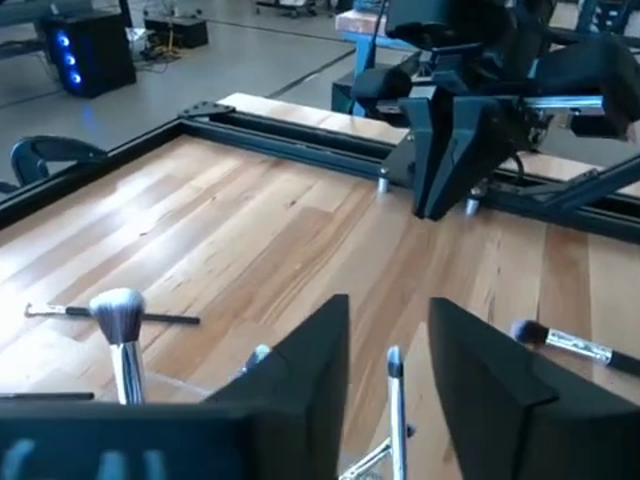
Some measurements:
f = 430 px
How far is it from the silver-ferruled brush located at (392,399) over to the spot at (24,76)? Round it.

Close to 157 in.

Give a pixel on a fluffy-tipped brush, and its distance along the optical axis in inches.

(122,327), 8 in

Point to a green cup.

I'd need a view that shows the green cup, and this one doesn't.

